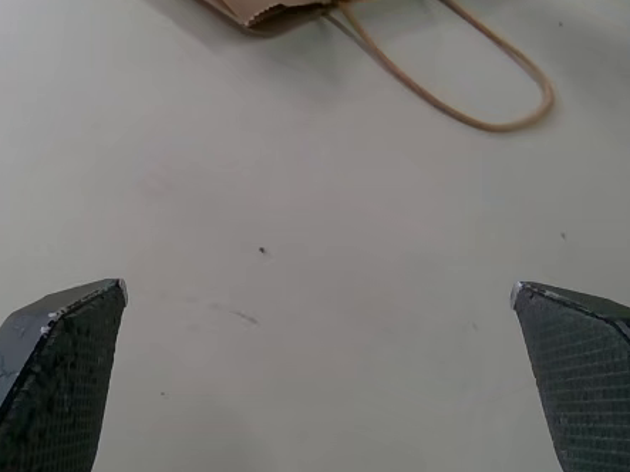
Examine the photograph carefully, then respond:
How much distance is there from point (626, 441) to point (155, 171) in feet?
0.480

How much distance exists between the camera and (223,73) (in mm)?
217

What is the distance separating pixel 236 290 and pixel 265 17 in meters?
0.140

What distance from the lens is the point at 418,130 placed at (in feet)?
0.772

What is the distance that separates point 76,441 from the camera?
7.2 centimetres

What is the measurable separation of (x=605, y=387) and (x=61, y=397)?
2.85 inches

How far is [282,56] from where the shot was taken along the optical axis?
0.235m

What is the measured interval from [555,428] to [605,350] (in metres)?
0.019

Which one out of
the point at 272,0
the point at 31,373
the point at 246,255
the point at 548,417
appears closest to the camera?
the point at 31,373

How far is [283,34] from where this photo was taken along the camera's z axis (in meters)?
0.245

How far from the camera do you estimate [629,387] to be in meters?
0.073

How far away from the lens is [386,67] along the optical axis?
254 mm

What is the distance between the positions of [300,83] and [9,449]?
0.635 ft

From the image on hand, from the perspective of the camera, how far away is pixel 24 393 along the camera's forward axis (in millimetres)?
60

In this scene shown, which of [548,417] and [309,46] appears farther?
[309,46]

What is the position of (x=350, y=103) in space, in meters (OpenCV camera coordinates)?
(0.014, -0.053, 0.231)

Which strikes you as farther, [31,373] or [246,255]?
[246,255]

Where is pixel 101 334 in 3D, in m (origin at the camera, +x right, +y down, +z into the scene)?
(-0.034, 0.016, 0.087)

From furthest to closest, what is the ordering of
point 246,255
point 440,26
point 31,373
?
point 440,26
point 246,255
point 31,373

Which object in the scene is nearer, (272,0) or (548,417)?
(548,417)

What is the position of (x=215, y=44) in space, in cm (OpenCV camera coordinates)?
(-4.0, -7.7, 22.6)

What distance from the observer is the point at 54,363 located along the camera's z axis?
6.7 cm

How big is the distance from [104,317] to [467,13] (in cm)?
27.3
